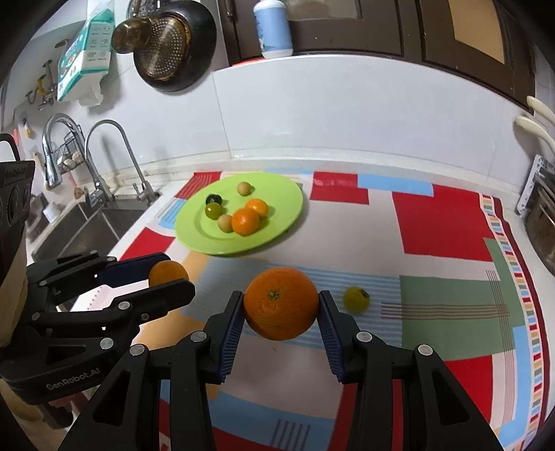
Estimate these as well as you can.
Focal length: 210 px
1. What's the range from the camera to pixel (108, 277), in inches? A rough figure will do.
4 inches.
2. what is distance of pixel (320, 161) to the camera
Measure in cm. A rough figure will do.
39 centimeters.
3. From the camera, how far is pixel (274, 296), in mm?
98 millimeters.
